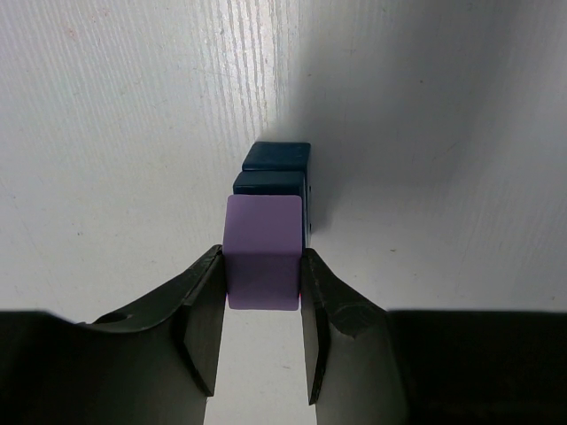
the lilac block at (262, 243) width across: 3.0 centimeters.
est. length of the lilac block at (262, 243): 4.8 centimeters.
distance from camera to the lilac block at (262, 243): 13.4 centimeters.
